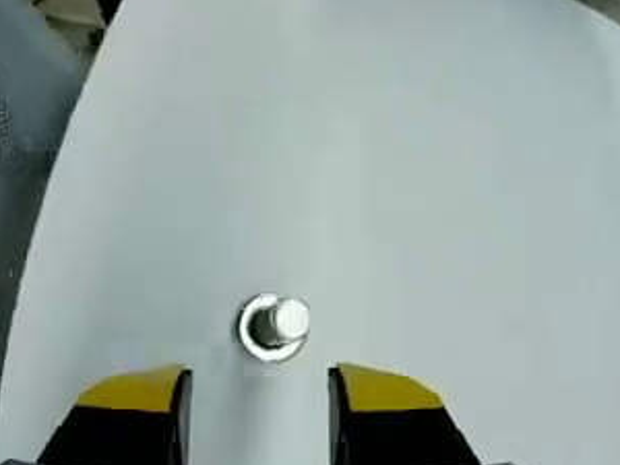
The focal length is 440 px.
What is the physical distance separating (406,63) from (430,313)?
193 millimetres

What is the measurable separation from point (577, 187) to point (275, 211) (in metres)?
0.272

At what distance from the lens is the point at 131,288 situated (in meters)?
0.233

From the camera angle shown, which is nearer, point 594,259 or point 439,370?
point 439,370

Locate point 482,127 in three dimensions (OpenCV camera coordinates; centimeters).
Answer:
(14.1, -8.0, 32.7)

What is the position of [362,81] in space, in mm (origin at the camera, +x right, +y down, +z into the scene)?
(42, -111, 312)

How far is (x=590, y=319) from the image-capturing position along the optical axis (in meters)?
0.303

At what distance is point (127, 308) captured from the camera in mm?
229

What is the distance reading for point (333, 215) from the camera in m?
0.275

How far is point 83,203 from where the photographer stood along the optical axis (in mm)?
239

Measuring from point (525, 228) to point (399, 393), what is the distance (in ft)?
0.850

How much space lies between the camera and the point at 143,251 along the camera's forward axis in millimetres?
241

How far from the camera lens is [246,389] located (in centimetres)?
23.3

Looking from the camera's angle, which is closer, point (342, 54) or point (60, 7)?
point (342, 54)

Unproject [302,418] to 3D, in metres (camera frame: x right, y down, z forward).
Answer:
(-0.001, 0.107, 0.236)

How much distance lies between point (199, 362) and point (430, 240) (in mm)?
165

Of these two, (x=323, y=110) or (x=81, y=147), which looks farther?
(x=323, y=110)

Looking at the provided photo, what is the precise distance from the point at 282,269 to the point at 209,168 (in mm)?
77

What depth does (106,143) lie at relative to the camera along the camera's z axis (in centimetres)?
25.3

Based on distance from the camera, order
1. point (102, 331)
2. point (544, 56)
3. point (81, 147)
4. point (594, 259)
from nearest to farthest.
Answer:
point (102, 331), point (81, 147), point (594, 259), point (544, 56)

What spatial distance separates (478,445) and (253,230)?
0.208 meters

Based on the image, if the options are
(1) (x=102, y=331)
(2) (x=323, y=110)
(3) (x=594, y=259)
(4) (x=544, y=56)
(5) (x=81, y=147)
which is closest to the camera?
(1) (x=102, y=331)

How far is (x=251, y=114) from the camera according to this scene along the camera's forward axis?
0.926 feet
